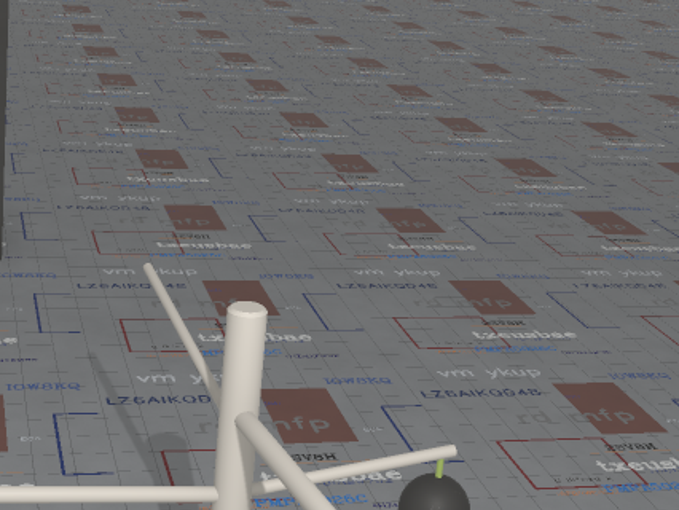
[INFO] closer: the point at x=646, y=502 or the point at x=608, y=126: point at x=646, y=502
[INFO] the point at x=59, y=501 camera range (centimeters): 69.7
[INFO] the point at x=327, y=456 camera range (centimeters): 108.6
[INFO] the point at x=110, y=490 depth from viewpoint (centimeters): 70.9
[INFO] the point at x=636, y=105 depth estimate (centimeters): 268.1
[INFO] the point at x=169, y=507 depth from viewpoint (centimeters): 98.2
